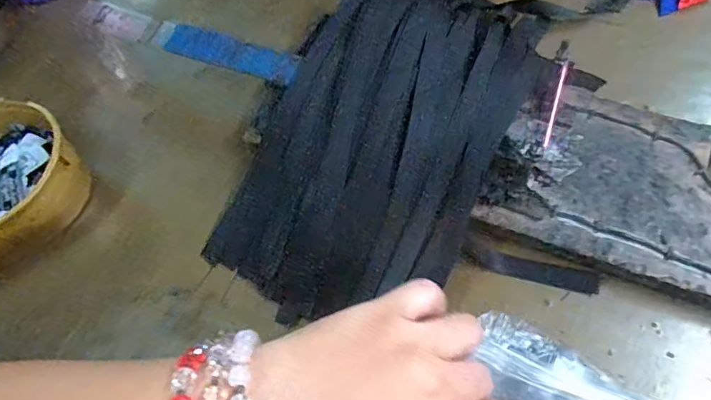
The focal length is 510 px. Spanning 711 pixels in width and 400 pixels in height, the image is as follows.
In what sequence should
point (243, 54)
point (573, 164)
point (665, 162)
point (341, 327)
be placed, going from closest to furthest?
point (341, 327), point (573, 164), point (665, 162), point (243, 54)

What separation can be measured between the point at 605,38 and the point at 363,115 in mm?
266

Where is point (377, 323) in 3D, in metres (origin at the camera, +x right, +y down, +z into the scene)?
(0.010, 0.055, 0.228)

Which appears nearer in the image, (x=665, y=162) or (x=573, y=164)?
(x=573, y=164)

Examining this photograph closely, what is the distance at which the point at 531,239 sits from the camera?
37.4 centimetres

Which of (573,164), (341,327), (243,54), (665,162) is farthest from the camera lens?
(243,54)

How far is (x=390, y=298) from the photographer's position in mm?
236

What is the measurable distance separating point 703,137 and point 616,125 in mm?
68

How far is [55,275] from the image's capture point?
0.428 meters

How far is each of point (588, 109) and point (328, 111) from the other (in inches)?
8.55

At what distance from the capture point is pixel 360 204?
15.01 inches

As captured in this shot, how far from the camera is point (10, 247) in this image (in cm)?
40.9

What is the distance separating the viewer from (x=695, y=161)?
1.265 feet

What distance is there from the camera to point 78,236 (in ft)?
1.442

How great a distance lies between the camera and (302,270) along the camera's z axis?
0.390m

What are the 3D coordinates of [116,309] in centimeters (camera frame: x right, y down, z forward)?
(-18.7, 8.6, 41.9)

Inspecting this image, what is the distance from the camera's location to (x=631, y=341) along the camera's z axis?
35.9 centimetres

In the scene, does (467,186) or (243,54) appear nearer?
(467,186)

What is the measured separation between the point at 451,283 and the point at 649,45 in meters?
0.319

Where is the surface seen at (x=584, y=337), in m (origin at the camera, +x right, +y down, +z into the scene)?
(0.167, 0.100, 0.365)

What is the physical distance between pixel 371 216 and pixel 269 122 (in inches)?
4.70

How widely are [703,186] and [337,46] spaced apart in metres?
0.303
